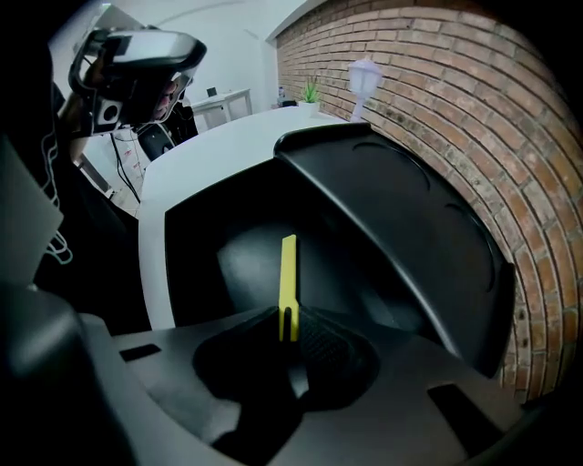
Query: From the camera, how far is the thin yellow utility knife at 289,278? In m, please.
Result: about 0.119 metres
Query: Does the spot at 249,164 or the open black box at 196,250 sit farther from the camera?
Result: the spot at 249,164
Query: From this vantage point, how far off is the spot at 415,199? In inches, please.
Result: about 3.0 inches
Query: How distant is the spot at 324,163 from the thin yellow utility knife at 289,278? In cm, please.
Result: about 9.9 centimetres
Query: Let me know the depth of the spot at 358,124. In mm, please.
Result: about 125 millimetres
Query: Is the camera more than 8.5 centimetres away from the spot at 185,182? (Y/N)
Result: Y
